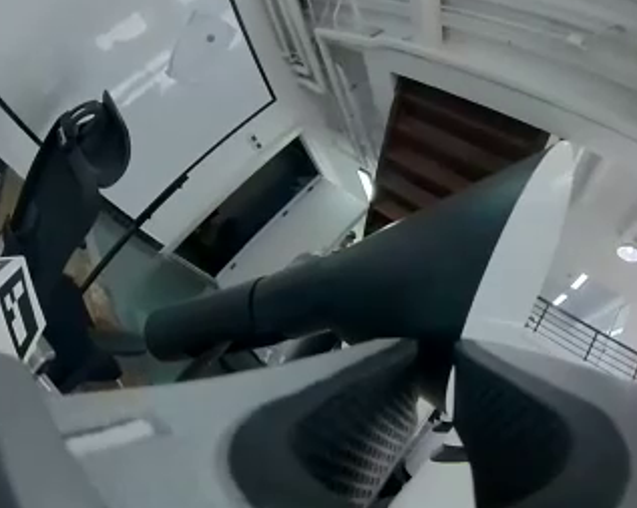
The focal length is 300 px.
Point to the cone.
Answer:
(376, 262)

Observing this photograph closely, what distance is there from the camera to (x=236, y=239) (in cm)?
419.6

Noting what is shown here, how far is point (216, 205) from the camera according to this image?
3.523 metres

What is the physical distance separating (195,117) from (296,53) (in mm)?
1955

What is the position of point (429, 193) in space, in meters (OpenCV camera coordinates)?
(0.883, -0.484, 2.345)

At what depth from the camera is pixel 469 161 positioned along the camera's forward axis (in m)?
1.893

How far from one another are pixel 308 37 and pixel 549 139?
2.228 meters

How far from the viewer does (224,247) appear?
414.5 centimetres

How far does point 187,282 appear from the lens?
342.4cm

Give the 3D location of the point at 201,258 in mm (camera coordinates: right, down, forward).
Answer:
(-1448, 73, 4003)

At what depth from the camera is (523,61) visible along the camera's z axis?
1234mm

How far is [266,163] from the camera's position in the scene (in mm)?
3728

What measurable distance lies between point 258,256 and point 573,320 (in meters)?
6.513

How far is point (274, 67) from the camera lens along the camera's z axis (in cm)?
289.1

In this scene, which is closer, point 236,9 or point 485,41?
point 236,9

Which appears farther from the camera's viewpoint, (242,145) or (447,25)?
(242,145)

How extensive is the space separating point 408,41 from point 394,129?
747 millimetres

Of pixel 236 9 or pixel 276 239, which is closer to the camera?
pixel 236 9
